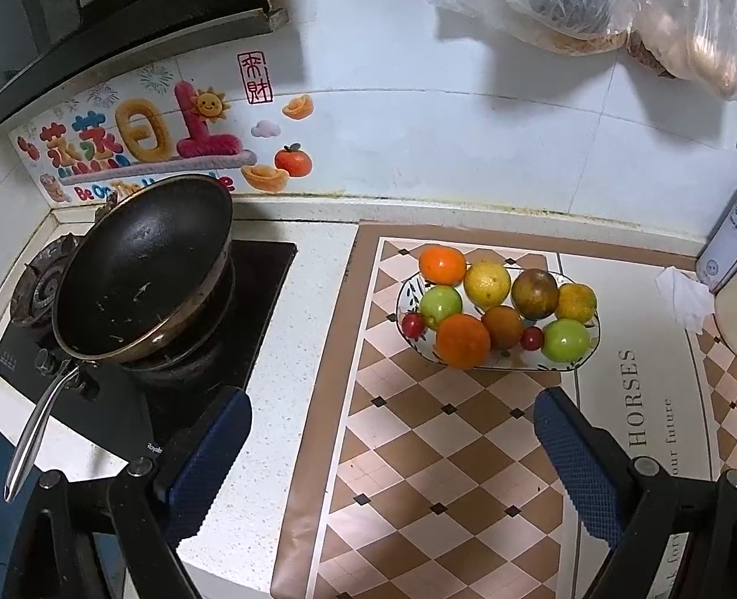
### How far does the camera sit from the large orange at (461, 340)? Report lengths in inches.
Approximately 14.9 inches.

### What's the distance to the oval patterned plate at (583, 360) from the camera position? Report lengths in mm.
The camera is 388 millimeters from the oval patterned plate at (583, 360).

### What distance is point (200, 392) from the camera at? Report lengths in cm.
It's roughly 43.6 centimeters from the lens.

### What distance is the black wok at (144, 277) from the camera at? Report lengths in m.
0.484 meters from the camera.

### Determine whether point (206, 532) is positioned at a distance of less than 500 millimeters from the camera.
Yes

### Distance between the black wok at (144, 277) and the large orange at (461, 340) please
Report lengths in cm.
About 46.1 centimeters, straight-line.

